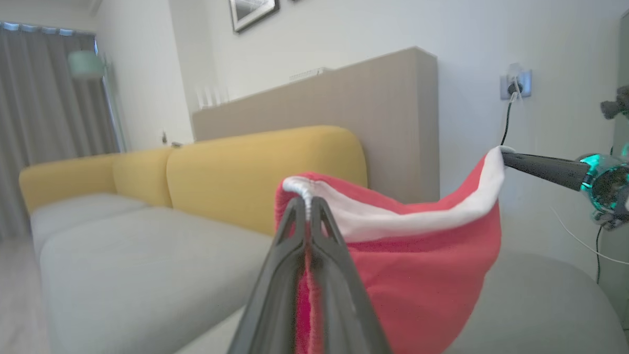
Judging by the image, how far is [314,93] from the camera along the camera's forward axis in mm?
1085

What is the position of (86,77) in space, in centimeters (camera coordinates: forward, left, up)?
(242.9, 227.8, 99.4)

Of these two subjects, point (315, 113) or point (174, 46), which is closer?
point (315, 113)

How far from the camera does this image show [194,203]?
127.8 cm

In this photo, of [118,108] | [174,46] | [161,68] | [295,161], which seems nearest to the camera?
[295,161]

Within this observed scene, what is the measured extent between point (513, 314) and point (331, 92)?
0.888 metres

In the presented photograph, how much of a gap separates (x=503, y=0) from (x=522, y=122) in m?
0.412

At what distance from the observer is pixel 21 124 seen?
2350 mm

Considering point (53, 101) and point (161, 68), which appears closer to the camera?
point (161, 68)

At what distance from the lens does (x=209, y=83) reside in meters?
1.876

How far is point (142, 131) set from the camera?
2.422m

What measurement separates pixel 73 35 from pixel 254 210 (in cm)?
346.1

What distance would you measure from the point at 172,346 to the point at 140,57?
244.7cm

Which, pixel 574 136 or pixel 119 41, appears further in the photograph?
pixel 119 41

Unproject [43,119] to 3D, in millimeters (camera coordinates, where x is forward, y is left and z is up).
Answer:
(2490, 2837, 610)

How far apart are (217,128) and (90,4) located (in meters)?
2.571

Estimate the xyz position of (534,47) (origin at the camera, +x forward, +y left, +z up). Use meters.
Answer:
(0.826, -0.711, 0.418)

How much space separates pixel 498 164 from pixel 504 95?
86.5 centimetres

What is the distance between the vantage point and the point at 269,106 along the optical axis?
1.269 meters

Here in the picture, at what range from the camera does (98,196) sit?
1902 mm

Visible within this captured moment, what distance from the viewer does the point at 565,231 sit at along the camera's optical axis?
0.853 metres

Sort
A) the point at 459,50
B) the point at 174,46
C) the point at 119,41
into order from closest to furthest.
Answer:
1. the point at 459,50
2. the point at 174,46
3. the point at 119,41

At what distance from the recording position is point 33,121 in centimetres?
242.1
